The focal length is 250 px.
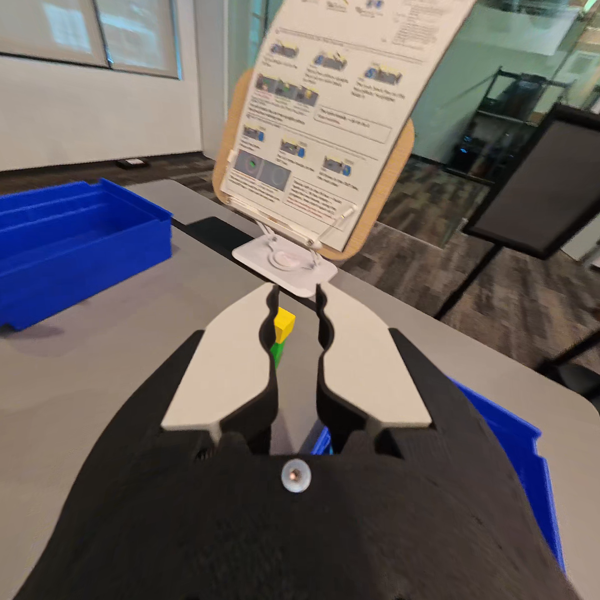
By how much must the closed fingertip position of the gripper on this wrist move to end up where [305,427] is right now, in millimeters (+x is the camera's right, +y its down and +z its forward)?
(9, 182, 200)

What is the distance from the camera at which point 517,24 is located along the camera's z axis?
13.897 feet

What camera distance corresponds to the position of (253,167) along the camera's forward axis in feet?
1.538

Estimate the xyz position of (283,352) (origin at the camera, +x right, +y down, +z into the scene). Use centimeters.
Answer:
(-2.8, 9.0, 42.7)

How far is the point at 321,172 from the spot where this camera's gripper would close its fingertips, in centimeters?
34.3

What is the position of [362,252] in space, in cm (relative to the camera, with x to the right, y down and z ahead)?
(55.6, -42.4, 222.4)

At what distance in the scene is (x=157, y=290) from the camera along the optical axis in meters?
0.474

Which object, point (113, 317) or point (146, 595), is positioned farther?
point (113, 317)

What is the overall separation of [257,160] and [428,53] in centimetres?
29.0

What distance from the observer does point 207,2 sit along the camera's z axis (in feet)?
7.901

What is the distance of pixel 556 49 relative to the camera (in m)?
3.719

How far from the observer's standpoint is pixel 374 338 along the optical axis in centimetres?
9.0

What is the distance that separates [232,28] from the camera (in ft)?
8.584

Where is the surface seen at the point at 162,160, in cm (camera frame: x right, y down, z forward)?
(-161.8, -164.0, 295.1)

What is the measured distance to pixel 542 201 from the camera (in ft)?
2.088

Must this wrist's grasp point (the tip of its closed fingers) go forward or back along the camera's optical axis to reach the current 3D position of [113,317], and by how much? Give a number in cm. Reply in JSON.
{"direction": "forward", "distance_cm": 27.1}

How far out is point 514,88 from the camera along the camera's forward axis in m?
4.577

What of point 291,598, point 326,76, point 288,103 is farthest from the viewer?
point 288,103

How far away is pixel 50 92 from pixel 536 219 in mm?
3264

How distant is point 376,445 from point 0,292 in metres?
0.477

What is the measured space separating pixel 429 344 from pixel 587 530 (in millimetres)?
296

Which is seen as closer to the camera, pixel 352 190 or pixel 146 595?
pixel 146 595

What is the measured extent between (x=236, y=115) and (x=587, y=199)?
0.829 metres

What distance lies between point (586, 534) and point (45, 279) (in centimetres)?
79.0

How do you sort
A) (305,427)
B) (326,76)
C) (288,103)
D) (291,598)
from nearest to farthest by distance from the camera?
(291,598), (305,427), (326,76), (288,103)

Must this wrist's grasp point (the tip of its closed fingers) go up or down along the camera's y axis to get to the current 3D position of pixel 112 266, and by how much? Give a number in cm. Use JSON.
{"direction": "up", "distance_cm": 5.2}

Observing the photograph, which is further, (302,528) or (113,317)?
(113,317)
